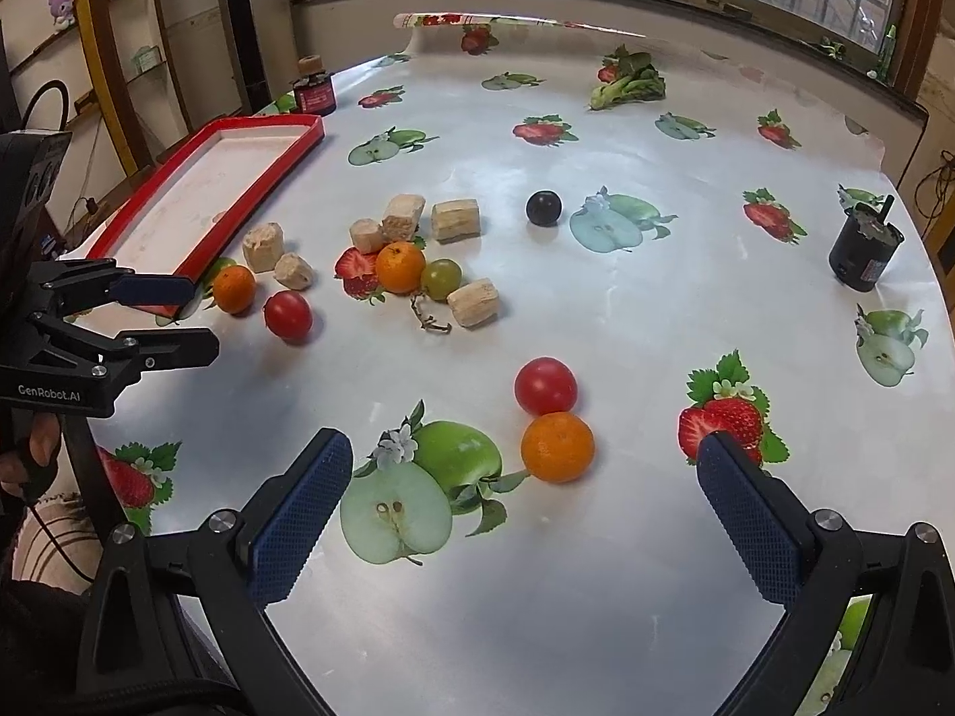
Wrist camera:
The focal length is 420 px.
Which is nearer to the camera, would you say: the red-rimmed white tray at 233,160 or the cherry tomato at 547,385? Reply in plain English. Looking at the red-rimmed white tray at 233,160 and the cherry tomato at 547,385, the camera sits closer to the cherry tomato.
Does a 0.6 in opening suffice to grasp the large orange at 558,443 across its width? nope
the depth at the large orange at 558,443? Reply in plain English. The camera sees the large orange at 558,443 at a depth of 7.2 in.
